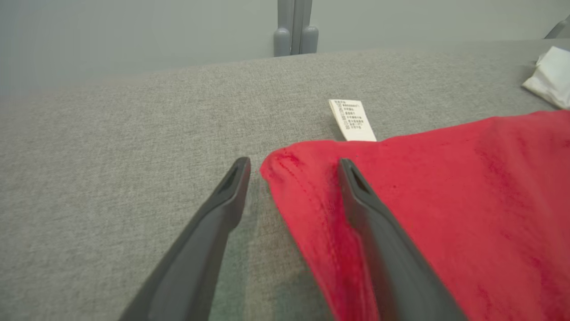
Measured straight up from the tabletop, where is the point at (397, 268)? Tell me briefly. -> Its height is 4.1 cm.
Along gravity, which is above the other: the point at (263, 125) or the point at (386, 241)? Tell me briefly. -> The point at (386, 241) is higher.
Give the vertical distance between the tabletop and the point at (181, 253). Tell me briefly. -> It's 4.0 cm up.
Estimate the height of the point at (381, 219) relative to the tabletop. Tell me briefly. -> It's 3.6 cm up.
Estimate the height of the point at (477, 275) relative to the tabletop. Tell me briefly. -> Its height is 0.0 cm.
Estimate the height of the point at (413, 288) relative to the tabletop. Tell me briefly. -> Its height is 4.4 cm.
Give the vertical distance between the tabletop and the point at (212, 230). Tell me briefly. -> Its height is 3.5 cm.
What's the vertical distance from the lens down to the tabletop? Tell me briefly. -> The camera is at 10.6 cm.
